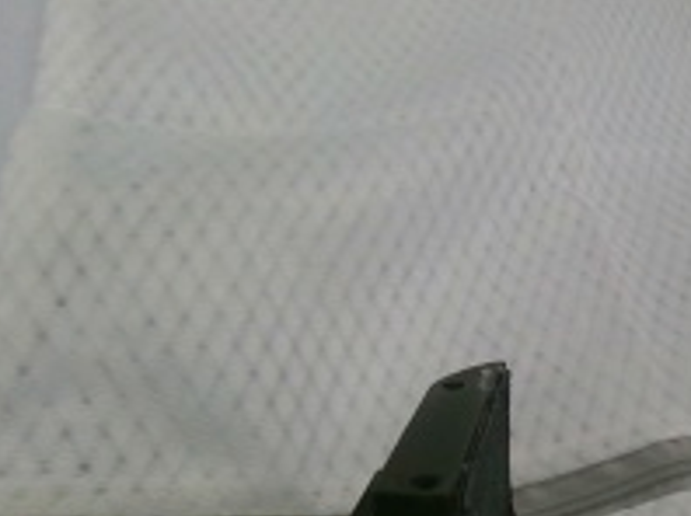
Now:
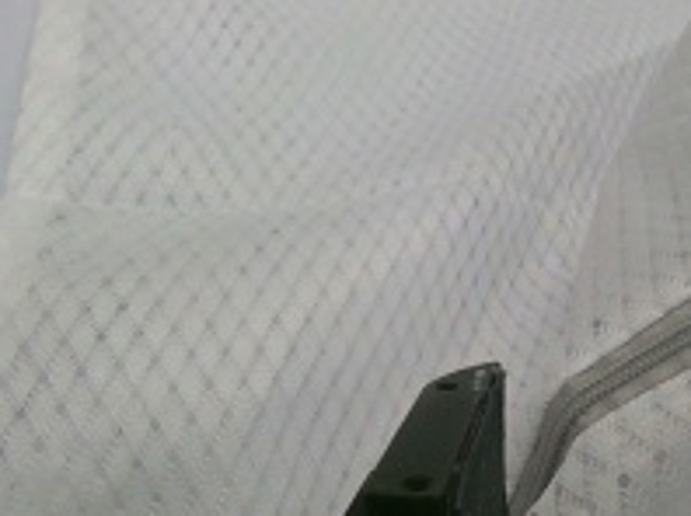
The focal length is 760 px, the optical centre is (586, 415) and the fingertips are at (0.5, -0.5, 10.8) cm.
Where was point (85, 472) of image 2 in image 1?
[121, 357]
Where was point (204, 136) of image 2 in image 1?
[220, 63]
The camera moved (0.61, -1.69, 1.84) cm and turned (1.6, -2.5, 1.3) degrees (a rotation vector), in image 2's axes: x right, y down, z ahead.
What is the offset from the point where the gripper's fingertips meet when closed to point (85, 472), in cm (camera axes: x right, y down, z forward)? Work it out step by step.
Match in image 1: (121, 357)
Lens distortion: small
With the camera's turn undone = (121, 357) rotated by (-1.6, 2.5, -1.3) degrees = (165, 389)
Disparity in y = 389 - 472 = -83 px
Pixels from centre = 389 - 415 = -26 px
Depth = (focal length × move down - pixels from centre × move ahead) / disparity = (760 × (-1.69) - (-26) × 1.84) / (-83) = (-1284.4 - (-47.84)) / (-83) = -1236.56 / (-83) = 14.9 cm
Right of the camera = (x - centre x) × depth / focal length = (85 - 586) × 14.9 / 760 = -9.8 cm
Down from the camera = (y - centre y) × depth / focal length = (472 - 415) × 14.9 / 760 = 1.1 cm
Offset = (right, down, depth) - fingertips = (-9.8, 1.1, 14.9) - (0.5, -0.5, 10.8) = (-10.3, 1.6, 4.1) cm
Would closing now pinch that exact spot? no
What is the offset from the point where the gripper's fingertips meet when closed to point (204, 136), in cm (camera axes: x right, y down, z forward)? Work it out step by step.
Match in image 1: (220, 63)
Lens distortion: small
With the camera's turn undone = (220, 63) rotated by (-1.6, 2.5, -1.3) degrees = (257, 103)
Disparity in x = 257 - 204 = 53 px
Pixels from centre = 257 - 586 = -329 px
Depth = (focal length × move right - pixels from centre × move ahead) / disparity = (760 × 0.61 - (-329) × 1.84) / 53 = (463.6 - (-605.36)) / 53 = 1068.96 / 53 = 20.2 cm
Right of the camera = (x - centre x) × depth / focal length = (204 - 586) × 20.2 / 760 = -10.2 cm
Down from the camera = (y - centre y) × depth / focal length = (136 - 415) × 20.2 / 760 = -7.4 cm
Offset = (right, down, depth) - fingertips = (-10.2, -7.4, 20.2) - (0.5, -0.5, 10.8) = (-10.7, -6.9, 9.4) cm
Would closing now pinch that exact spot? no
